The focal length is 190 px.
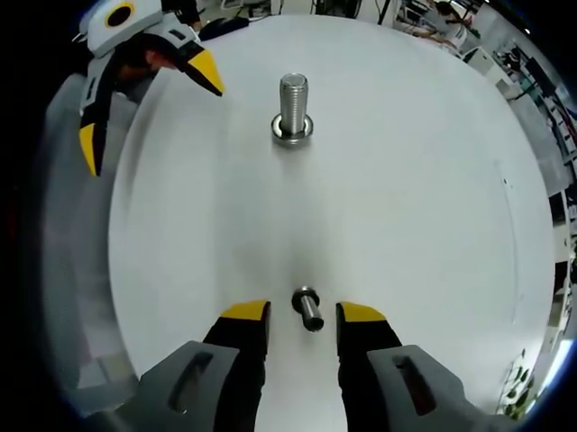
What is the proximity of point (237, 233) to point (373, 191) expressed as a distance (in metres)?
0.122

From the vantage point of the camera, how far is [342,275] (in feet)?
0.472

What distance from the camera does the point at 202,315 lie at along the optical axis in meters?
0.134

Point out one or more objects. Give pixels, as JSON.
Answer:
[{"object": "small bolt", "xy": [307, 310]}]

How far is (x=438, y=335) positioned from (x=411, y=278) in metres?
0.083

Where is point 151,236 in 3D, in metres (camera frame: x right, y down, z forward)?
(-0.138, 0.015, 0.147)

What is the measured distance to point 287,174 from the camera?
0.161m

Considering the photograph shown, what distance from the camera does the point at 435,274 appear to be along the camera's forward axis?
0.471 feet

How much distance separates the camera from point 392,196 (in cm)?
15.9

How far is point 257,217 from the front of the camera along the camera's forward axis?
6.00 inches

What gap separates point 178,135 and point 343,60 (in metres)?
0.249

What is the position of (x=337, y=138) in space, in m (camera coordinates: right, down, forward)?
(0.041, -0.080, 0.170)

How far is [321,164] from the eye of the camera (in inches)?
6.43

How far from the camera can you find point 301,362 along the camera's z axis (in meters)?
0.128

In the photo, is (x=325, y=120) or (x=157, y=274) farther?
(x=325, y=120)

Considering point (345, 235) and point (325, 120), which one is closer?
point (345, 235)

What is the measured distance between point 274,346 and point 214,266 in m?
0.082
